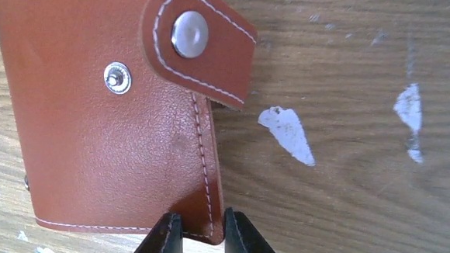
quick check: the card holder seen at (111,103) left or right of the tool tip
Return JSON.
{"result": "left"}
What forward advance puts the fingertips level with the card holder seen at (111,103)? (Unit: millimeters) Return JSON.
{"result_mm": 9}
